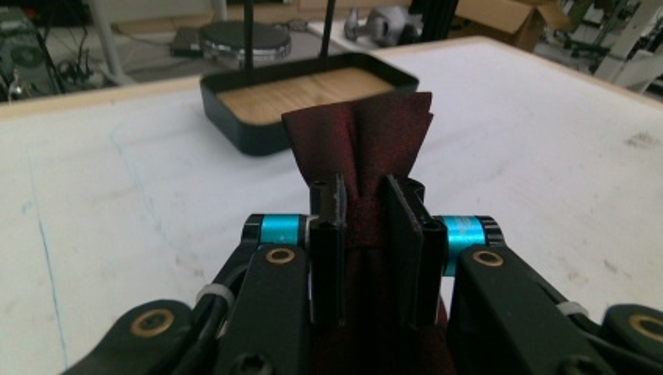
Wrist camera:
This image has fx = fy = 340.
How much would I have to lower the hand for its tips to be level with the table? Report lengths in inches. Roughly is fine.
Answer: 3
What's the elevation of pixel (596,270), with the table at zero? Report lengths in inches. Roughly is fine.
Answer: 0
